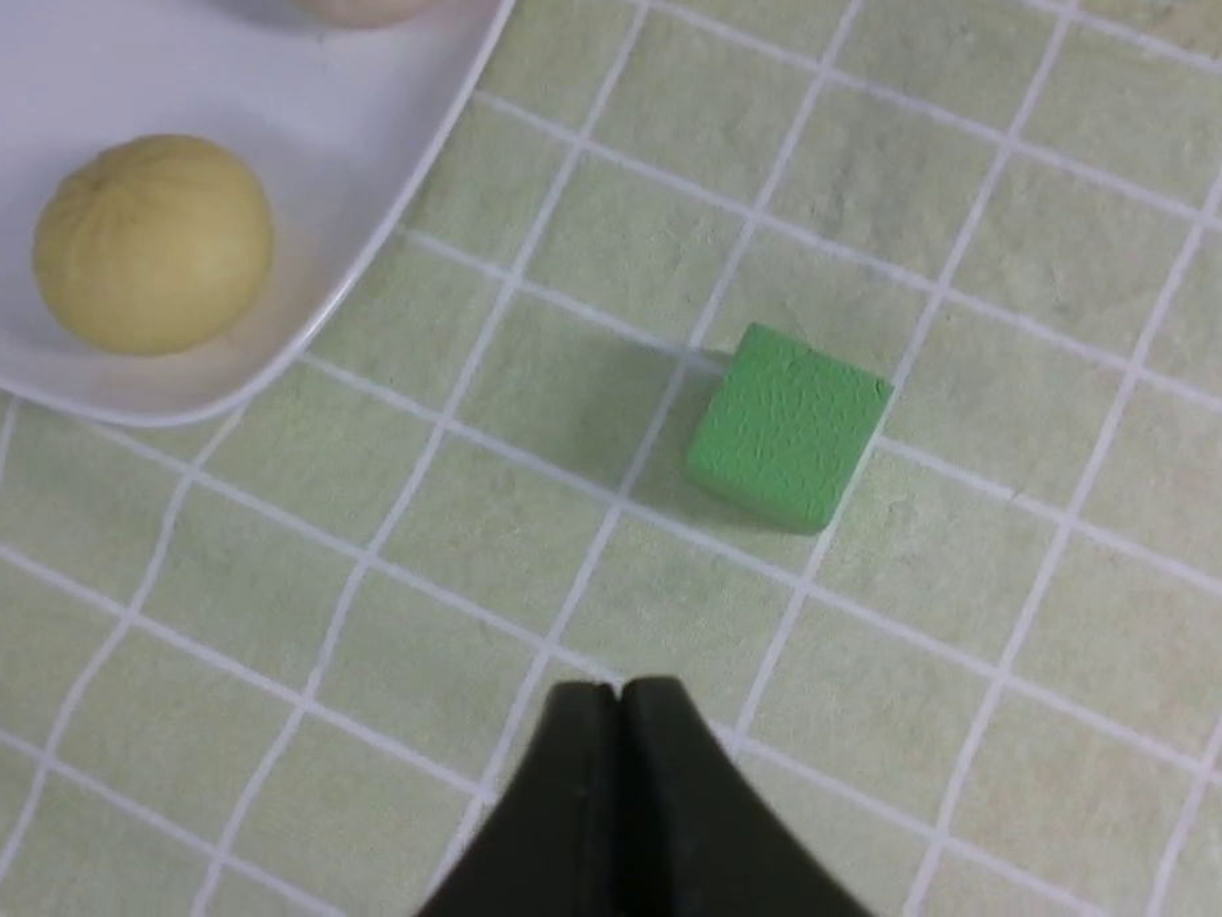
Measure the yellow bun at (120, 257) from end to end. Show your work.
Real size: about 5.5 cm
Edges: (37, 283), (269, 211)
Size in pixels = sqrt((269 - 37)^2 + (283 - 211)^2) = 243 px
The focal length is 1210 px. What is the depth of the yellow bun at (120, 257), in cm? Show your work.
Distance = focal length * real size / size in pixels = 1210 * 5.5 / 243 = 27.4 cm
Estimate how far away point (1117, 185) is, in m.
0.30
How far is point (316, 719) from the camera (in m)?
0.29
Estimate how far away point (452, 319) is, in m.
0.31
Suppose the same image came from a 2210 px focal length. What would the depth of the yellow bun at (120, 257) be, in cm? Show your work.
Distance = focal length * real size / size in pixels = 2210 * 5.5 / 243 = 50.0 cm
